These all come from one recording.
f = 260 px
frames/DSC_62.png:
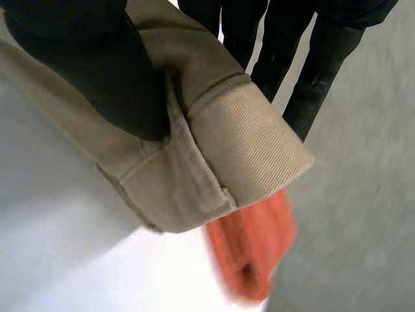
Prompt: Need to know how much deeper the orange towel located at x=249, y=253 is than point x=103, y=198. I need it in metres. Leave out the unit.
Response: 0.075

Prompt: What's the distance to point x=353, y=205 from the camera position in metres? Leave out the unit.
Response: 0.607

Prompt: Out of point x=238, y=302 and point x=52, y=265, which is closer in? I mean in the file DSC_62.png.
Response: point x=52, y=265

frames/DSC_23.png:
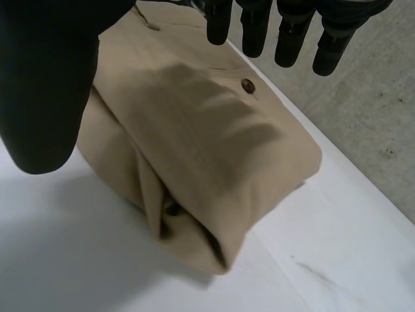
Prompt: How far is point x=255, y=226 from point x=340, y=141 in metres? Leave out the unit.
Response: 0.541

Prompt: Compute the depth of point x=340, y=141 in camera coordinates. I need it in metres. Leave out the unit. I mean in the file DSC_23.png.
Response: 0.648

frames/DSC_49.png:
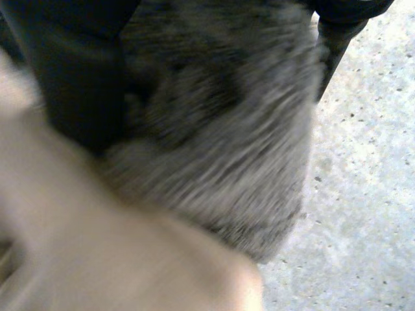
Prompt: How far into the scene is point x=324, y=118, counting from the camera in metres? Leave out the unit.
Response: 0.494

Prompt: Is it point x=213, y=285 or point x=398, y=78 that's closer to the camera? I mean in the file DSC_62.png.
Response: point x=213, y=285

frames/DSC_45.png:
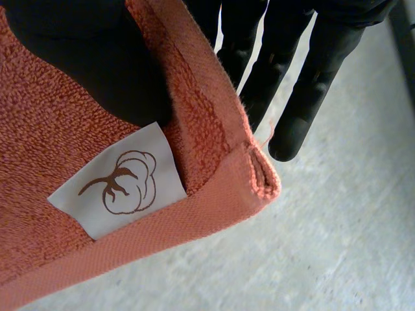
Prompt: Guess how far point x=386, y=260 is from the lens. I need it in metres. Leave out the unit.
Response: 0.816

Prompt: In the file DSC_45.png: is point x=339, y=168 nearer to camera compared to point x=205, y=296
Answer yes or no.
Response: no

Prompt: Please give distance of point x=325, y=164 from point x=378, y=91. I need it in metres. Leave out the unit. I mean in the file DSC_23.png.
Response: 0.283

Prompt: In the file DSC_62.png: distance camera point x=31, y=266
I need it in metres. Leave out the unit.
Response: 0.150

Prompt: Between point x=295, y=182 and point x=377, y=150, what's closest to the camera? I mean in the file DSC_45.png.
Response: point x=295, y=182

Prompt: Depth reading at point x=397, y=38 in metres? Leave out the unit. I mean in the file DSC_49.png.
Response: 0.506

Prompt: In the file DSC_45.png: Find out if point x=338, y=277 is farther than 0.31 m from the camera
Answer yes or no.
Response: yes

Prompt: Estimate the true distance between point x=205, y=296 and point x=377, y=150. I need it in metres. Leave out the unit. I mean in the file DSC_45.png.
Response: 0.687

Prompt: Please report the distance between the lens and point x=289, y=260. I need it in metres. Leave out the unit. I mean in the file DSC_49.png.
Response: 0.474

